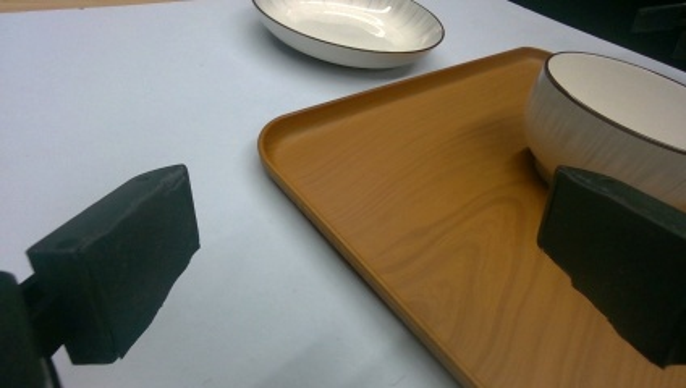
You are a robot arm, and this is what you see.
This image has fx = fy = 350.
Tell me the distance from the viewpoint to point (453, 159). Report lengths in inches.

9.2 in

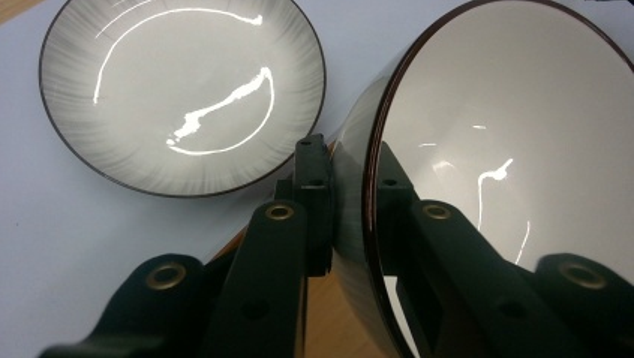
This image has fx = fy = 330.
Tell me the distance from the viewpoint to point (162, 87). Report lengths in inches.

9.3 in

